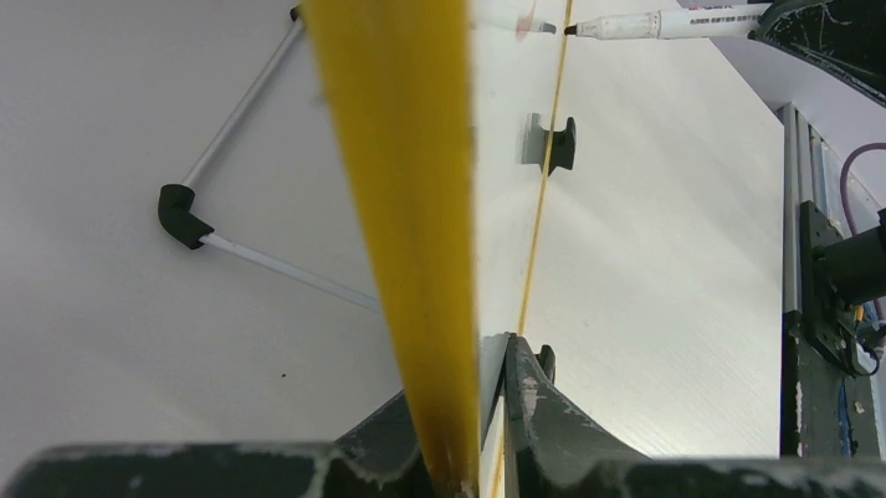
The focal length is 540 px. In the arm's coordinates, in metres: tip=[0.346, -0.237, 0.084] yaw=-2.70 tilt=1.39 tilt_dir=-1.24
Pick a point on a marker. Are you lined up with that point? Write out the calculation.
Marker: pixel (723, 20)
Spot straight below the gripper: (370, 404)
Error right in the picture ≈ 0.065 m
Error up in the picture ≈ 0.113 m
Picture right, in the arm's axes = (cos(yaw), sin(yaw)) = (cos(-2.70), sin(-2.70)) = (-0.904, -0.427)
Picture up, in the arm's axes = (-sin(yaw), cos(yaw)) = (0.427, -0.904)
Move = error right × picture right + error up × picture up = 0.065 × (-0.904, -0.427) + 0.113 × (0.427, -0.904) = (-0.011, -0.130) m
Target = tip + move = (0.346, -0.237) + (-0.011, -0.130) = (0.335, -0.367) m
Distance to move = √((-0.011)² + (-0.130)²) = 0.130 m
Lined up (within 0.02 m)? 0.130 ≥ 0.02, so no
